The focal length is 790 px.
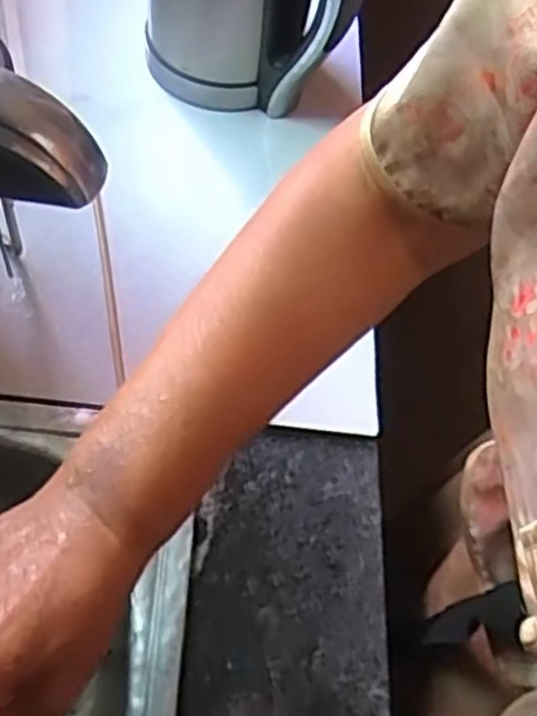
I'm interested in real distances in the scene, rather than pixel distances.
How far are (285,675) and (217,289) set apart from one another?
0.288 meters

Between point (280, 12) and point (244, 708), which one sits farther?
point (280, 12)

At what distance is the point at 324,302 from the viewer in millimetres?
364

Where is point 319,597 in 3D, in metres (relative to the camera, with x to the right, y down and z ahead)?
(0.031, 0.154, 0.565)

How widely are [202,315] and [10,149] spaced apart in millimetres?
167

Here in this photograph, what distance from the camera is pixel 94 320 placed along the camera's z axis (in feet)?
2.060

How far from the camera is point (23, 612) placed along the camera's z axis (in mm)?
315

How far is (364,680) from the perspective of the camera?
0.546m

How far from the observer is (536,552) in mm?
289

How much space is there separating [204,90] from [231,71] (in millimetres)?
34

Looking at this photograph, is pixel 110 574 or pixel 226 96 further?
pixel 226 96

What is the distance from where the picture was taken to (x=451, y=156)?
0.316 metres

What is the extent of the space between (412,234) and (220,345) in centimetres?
10.3

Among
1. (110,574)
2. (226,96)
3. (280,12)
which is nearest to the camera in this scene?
(110,574)

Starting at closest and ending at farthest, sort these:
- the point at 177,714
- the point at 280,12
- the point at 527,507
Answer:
the point at 527,507 < the point at 177,714 < the point at 280,12

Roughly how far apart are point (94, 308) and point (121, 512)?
0.319m

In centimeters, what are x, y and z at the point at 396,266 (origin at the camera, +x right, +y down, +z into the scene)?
(5.9, -4.4, 37.2)

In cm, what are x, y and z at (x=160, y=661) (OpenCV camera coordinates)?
(-6.9, 18.1, 52.0)

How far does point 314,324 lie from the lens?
366 mm

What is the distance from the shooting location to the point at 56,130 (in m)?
0.461

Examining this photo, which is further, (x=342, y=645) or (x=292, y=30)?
(x=292, y=30)

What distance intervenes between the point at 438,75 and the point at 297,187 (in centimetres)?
8.8

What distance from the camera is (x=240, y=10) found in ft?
2.169
